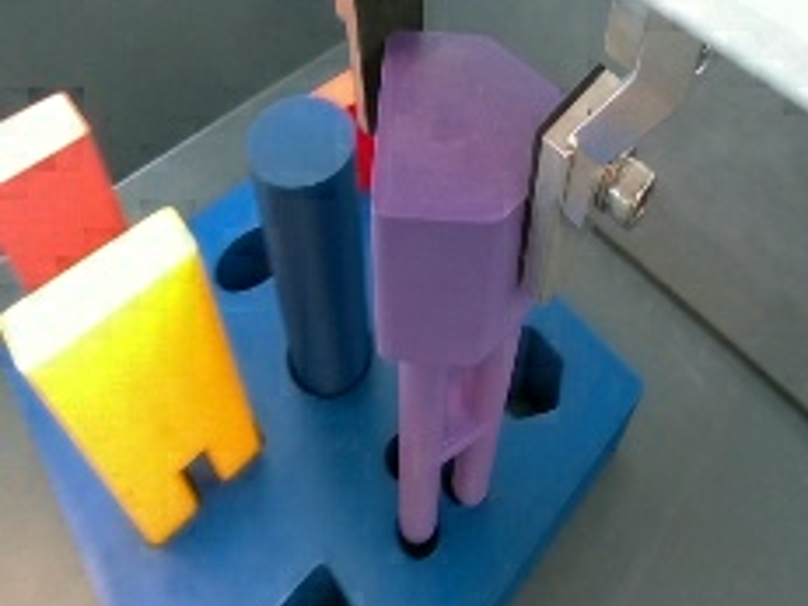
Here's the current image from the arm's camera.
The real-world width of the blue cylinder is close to 1.4 inches.
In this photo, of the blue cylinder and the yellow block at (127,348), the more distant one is the blue cylinder.
